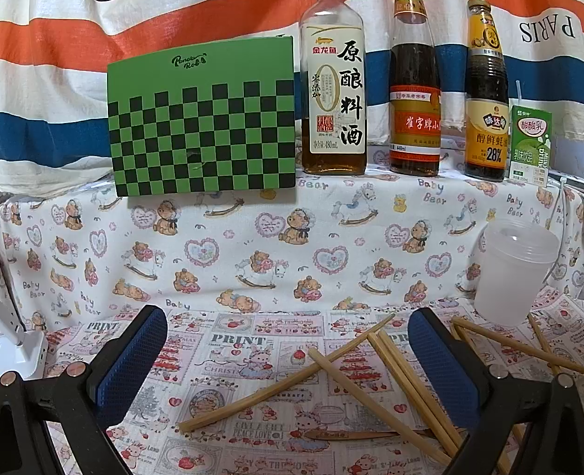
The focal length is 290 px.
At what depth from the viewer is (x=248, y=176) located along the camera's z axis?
0.776 ft

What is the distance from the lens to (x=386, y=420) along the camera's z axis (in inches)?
6.66

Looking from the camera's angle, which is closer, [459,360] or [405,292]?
[459,360]

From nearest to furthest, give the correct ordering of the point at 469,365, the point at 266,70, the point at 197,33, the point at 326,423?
the point at 469,365 → the point at 326,423 → the point at 266,70 → the point at 197,33

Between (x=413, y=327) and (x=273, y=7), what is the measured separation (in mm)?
389

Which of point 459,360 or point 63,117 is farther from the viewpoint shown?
point 63,117

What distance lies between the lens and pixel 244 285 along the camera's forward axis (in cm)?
29.8

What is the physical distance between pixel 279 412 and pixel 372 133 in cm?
30.2

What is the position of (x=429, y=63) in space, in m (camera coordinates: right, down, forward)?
(0.156, -0.191, 0.250)

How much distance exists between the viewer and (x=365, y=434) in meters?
0.161

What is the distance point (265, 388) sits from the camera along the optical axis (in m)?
0.208

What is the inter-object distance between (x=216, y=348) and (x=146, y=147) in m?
0.196

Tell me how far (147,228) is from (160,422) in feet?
0.620

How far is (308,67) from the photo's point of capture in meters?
0.251

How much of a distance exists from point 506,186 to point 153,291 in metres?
0.437

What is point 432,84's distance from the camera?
25.3 centimetres

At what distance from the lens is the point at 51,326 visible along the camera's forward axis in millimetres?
304

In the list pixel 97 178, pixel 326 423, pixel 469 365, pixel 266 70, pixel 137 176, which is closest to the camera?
pixel 469 365

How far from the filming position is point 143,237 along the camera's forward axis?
27.3 cm

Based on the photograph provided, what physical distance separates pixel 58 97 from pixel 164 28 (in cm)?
15.0

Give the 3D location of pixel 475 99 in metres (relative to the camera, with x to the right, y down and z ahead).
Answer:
(0.223, -0.162, 0.264)

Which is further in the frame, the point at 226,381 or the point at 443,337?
the point at 226,381

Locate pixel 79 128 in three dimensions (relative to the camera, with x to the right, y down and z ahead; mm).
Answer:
(-253, -127, 253)
